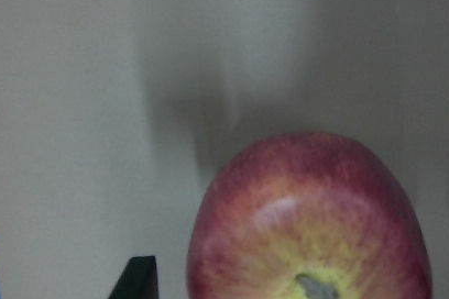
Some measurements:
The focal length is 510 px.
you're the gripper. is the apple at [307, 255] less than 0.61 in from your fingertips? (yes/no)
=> No
